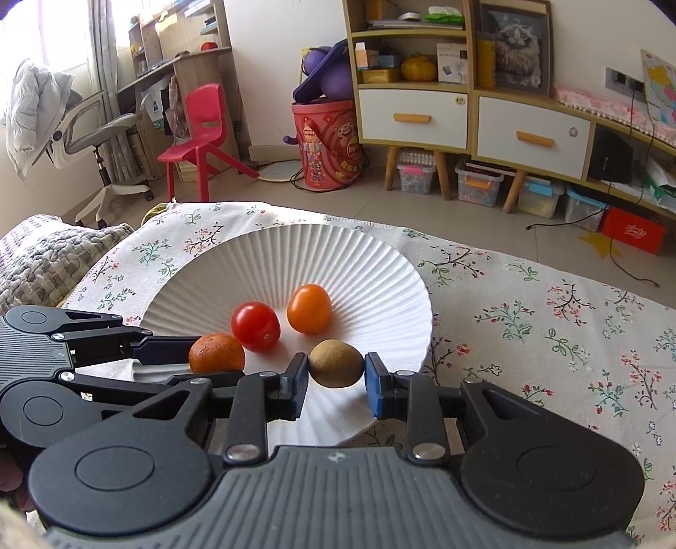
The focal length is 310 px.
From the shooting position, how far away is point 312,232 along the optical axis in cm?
27.5

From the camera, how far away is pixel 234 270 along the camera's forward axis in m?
0.262

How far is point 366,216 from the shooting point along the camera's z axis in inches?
39.76

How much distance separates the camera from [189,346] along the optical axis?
183 millimetres

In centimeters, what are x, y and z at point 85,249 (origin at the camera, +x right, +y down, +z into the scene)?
(-36.9, -5.7, 35.5)

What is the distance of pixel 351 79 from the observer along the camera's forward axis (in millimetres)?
895

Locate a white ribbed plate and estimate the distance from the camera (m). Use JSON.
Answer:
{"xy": [372, 270], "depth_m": 0.239}

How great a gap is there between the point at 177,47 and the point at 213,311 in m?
2.092

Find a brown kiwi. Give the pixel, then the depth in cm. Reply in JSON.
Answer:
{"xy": [336, 363], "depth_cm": 13.3}

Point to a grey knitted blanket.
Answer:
(38, 262)

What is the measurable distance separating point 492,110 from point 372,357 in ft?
3.013

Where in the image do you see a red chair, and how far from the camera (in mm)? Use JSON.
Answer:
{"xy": [199, 127], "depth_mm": 1232}

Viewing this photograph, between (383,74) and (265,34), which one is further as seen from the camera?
(265,34)

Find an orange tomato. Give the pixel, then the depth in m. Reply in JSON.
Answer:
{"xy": [309, 308], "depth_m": 0.218}

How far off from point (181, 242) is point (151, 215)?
0.502 ft

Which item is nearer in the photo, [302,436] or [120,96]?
[302,436]

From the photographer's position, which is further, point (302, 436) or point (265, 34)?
point (265, 34)

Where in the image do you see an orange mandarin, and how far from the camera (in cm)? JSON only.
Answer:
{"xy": [216, 354], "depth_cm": 17.3}

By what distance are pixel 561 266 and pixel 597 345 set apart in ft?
2.300

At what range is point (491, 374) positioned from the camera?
7.63 inches

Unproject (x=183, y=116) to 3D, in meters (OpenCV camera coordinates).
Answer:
(-0.742, -0.834, 1.241)

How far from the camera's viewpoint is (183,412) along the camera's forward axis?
68 mm

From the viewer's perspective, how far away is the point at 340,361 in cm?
13.3
